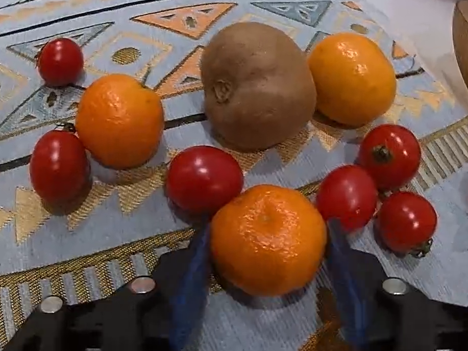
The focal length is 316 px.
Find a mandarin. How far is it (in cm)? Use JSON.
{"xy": [268, 239], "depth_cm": 10.0}
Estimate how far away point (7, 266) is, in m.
0.092
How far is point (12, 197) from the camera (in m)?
0.111
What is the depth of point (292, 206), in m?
0.108
